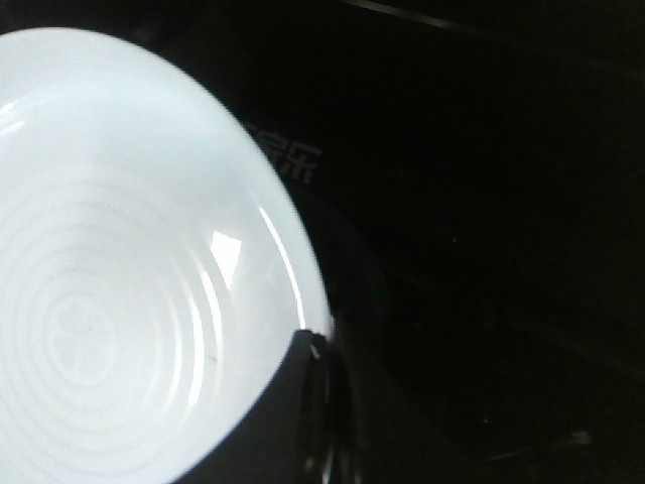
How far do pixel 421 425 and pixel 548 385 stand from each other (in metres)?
0.11

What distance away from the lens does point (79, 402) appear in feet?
0.51

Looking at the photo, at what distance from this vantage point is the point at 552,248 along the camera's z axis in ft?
0.57

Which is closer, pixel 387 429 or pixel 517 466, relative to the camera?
pixel 387 429

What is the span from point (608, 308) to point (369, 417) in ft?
0.42

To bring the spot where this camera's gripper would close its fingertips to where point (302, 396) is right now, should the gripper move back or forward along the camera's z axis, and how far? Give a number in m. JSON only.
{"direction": "back", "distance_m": 0.033}

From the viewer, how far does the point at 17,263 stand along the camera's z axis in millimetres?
160

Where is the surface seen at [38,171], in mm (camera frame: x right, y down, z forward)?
(-89, -19, 159)

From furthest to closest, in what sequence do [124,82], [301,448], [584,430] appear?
[584,430] > [124,82] > [301,448]

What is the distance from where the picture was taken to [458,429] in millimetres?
172

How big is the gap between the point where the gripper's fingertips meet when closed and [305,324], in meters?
0.02

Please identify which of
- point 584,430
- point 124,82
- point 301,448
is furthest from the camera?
point 584,430

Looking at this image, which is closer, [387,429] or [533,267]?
[387,429]

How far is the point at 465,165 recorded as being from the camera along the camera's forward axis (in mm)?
185

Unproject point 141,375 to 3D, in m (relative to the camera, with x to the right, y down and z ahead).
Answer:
(-0.054, 0.044, 0.151)

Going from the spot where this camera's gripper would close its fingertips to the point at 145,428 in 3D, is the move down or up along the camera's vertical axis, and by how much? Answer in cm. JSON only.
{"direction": "down", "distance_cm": 2.7}

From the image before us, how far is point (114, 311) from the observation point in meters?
0.15

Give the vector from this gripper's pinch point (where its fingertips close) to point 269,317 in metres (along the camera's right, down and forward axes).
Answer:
(-0.017, -0.008, 0.021)

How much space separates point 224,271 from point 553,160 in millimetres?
122

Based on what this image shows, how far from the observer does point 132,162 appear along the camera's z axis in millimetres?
150

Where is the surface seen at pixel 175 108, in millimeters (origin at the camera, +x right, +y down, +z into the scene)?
(-40, -34, 140)

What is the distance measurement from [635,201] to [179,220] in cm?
15.1

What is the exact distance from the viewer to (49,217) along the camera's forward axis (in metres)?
0.16

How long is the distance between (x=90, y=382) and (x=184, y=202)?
2.51 inches

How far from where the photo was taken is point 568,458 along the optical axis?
163 millimetres

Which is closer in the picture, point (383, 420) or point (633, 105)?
point (383, 420)

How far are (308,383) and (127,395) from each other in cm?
8.8
